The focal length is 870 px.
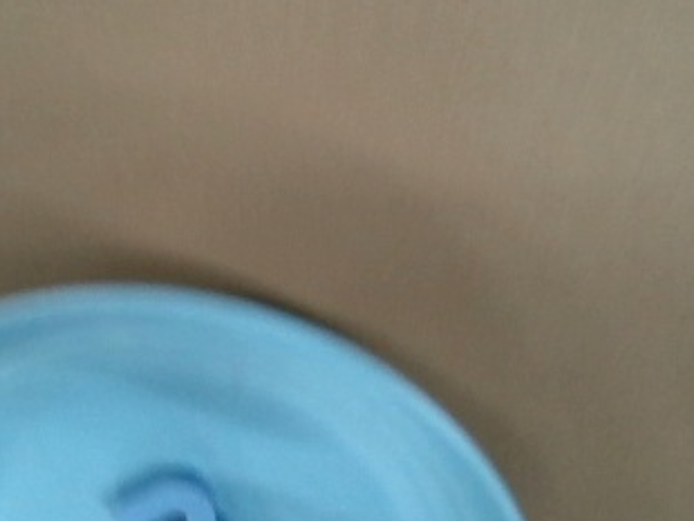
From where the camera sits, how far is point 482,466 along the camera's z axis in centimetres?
19.4

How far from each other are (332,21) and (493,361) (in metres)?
0.088

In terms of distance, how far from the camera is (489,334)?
209mm

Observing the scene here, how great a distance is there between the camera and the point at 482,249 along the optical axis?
0.666 ft

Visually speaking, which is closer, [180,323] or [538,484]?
[180,323]

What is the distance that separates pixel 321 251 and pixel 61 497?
0.294 ft

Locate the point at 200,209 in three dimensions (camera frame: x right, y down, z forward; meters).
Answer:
(-0.034, -0.012, 0.197)

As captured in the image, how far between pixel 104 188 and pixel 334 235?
2.11 inches

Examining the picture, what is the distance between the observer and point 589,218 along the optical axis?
202 mm

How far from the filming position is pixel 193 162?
19.4 cm

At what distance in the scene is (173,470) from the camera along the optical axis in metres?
0.209

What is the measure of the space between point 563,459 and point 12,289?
0.462ft

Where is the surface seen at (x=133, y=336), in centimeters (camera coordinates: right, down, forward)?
(-4.9, 1.7, 19.5)

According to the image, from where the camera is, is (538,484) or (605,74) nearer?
(605,74)

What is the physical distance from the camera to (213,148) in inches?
7.60

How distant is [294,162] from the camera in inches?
7.67

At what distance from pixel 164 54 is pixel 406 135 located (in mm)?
56

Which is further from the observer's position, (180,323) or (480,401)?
(480,401)

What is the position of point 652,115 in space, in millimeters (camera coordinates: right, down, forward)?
(67, -32, 196)

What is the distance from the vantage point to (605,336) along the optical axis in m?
0.211

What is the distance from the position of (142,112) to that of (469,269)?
0.083 metres
